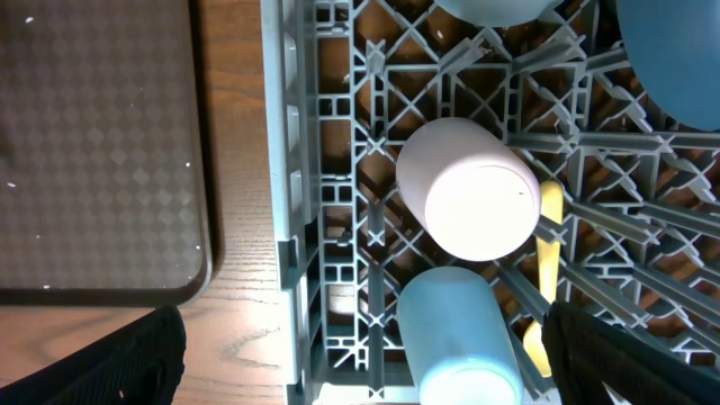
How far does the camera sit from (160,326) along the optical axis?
0.085 m

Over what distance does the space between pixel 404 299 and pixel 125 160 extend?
0.256m

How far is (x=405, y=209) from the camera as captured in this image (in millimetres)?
299

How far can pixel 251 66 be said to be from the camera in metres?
0.287

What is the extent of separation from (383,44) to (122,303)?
0.320m

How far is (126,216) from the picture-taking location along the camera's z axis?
316 mm

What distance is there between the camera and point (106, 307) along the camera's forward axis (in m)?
0.334

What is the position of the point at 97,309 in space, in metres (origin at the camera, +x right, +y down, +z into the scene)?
(-0.243, 0.102, 0.339)

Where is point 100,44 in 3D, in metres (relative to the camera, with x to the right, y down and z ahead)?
(-0.203, -0.124, 0.286)

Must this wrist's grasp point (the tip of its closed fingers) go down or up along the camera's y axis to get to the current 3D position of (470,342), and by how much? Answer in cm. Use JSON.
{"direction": "down", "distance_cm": 4.4}

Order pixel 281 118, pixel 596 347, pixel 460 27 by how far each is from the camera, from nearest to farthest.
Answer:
1. pixel 596 347
2. pixel 281 118
3. pixel 460 27

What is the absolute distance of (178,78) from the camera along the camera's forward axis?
0.950 feet

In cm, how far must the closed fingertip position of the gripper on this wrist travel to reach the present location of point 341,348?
24.3

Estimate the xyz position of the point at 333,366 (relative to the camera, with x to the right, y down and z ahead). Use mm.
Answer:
(-20, 145, 320)

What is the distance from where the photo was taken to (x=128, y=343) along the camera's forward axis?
73 mm

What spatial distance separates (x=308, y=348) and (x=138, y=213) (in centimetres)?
18.9

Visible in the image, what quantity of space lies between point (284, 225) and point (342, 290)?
0.125 metres

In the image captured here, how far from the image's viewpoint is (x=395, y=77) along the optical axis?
275 mm

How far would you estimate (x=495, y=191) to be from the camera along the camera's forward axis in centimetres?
17.3

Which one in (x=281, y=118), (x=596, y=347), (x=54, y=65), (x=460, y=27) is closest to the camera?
(x=596, y=347)

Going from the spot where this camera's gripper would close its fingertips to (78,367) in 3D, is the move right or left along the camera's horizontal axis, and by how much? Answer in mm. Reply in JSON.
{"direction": "left", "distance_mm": 48}

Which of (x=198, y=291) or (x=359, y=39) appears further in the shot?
(x=198, y=291)

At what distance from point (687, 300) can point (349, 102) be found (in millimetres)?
270

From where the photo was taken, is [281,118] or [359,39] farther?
[359,39]

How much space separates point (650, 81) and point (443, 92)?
123 mm

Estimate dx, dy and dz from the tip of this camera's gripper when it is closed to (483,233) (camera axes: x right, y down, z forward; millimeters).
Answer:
(62, -19, 83)

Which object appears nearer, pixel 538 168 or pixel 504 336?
pixel 504 336
